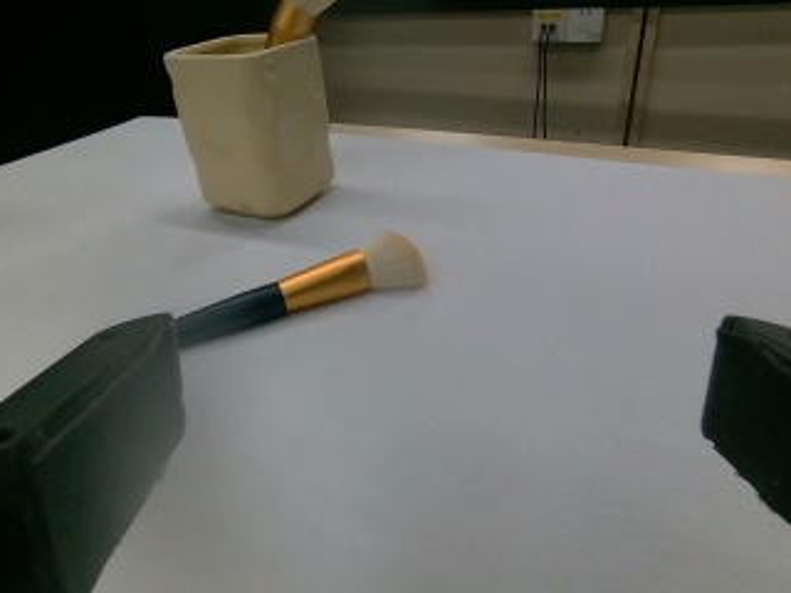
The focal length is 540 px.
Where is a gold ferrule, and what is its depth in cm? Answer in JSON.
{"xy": [337, 277], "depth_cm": 27.7}
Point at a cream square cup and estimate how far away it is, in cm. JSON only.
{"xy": [245, 87], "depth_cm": 32.0}
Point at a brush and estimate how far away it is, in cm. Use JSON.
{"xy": [384, 265], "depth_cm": 28.0}
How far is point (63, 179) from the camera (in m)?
0.49
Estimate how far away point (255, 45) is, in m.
0.39
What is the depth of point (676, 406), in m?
0.20
